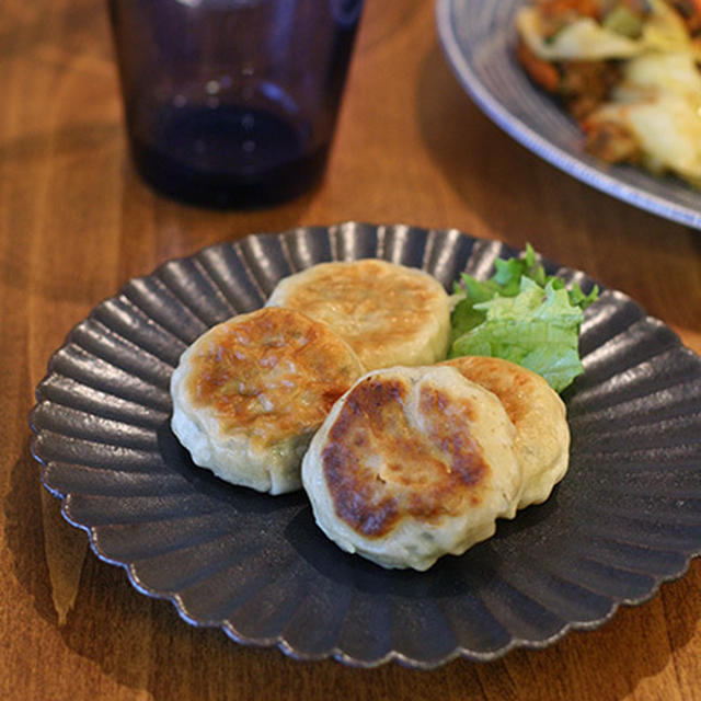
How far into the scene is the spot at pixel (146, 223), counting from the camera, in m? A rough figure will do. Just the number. 0.64
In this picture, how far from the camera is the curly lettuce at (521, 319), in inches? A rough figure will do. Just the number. 20
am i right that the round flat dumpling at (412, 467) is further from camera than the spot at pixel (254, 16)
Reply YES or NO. NO
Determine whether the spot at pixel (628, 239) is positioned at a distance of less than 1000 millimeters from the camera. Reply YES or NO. YES
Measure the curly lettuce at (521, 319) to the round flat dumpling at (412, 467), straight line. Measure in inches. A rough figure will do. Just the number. 4
